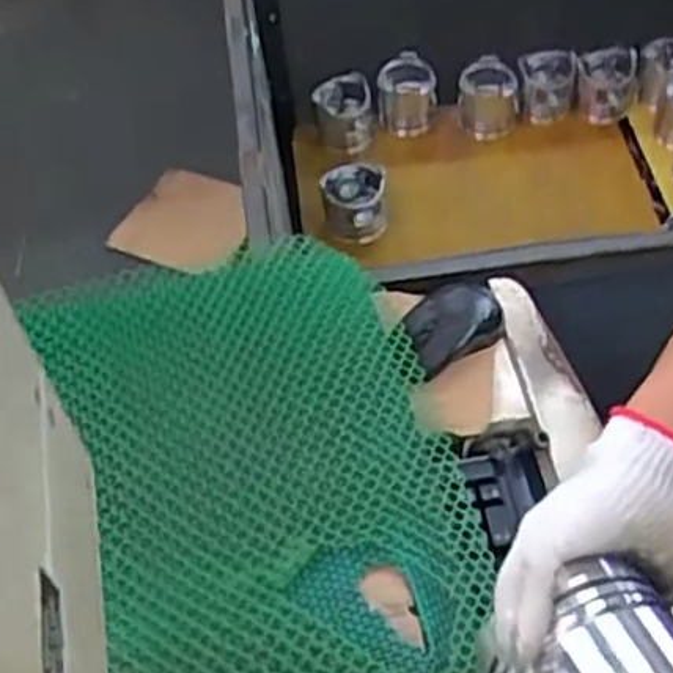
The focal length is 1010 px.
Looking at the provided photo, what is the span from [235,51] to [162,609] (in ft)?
2.432

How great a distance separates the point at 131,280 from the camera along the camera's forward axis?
2.581ft

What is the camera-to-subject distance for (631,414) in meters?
0.453

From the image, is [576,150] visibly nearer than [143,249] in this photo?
Yes

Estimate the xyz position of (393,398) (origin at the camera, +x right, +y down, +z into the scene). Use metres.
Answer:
(0.042, 0.045, 0.731)

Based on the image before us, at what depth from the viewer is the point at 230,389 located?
2.414ft

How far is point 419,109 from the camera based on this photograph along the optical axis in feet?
5.039

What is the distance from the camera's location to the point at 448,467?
69.8 centimetres

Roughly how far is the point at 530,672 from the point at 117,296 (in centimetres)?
47.8

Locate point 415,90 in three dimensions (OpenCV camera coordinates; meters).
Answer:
(0.119, -0.363, 1.519)

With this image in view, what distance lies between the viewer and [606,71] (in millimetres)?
1488

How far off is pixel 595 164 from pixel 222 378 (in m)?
0.973

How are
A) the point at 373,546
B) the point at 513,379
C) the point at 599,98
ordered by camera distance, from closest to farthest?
the point at 373,546 < the point at 513,379 < the point at 599,98

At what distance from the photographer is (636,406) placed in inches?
18.06

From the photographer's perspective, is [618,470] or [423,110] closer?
[618,470]

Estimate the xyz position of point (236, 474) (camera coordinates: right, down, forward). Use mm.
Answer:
(-68, 94, 695)

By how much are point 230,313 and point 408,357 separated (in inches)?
5.41

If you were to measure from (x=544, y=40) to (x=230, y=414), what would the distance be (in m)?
1.002

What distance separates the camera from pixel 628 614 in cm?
41.1

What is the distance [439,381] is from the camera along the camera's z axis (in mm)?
808

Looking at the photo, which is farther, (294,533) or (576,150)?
(576,150)

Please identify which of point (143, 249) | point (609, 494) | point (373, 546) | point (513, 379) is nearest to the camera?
point (609, 494)

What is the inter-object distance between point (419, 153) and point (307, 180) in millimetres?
184
